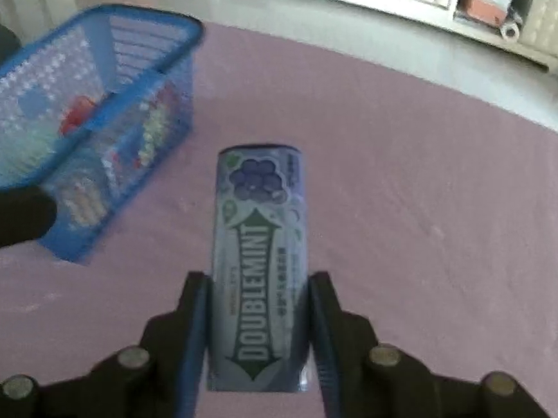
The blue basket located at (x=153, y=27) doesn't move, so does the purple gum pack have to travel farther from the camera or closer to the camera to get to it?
Farther
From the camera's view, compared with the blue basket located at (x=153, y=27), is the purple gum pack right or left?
Right
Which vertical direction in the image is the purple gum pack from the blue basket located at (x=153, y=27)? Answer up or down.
Down
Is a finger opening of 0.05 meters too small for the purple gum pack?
No
